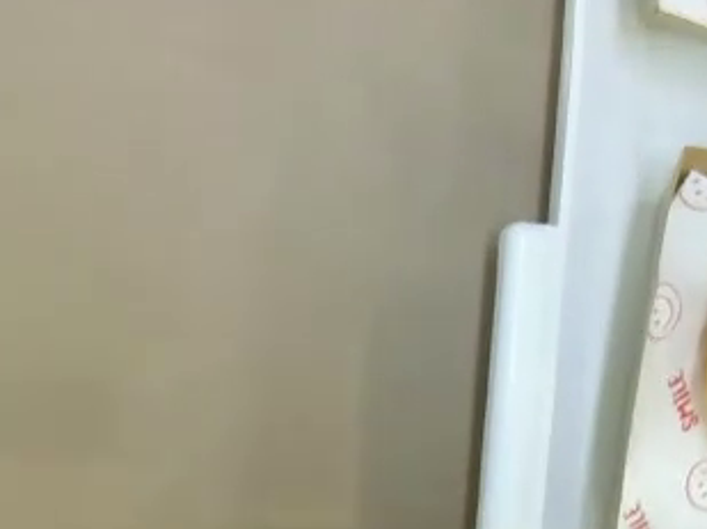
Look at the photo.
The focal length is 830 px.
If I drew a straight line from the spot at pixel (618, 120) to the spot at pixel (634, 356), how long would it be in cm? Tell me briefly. approx 7.4 cm
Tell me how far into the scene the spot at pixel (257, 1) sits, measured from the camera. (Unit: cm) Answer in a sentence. The camera is 25.6 cm from the spot at pixel (257, 1).
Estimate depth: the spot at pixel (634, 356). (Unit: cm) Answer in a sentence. It's about 24.2 cm away.
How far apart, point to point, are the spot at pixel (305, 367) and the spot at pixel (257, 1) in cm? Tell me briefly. About 11.6 cm.
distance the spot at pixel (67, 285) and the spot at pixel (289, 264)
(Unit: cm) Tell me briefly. About 7.0 cm.
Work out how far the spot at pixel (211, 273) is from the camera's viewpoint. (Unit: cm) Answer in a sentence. The camera is 25.1 cm from the spot at pixel (211, 273).
